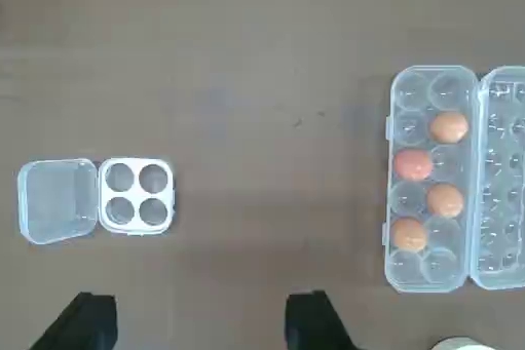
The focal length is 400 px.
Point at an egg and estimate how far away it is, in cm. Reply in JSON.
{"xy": [448, 127], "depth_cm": 50.6}
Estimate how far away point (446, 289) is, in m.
0.53
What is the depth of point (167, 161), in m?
0.57
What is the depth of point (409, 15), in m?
0.54
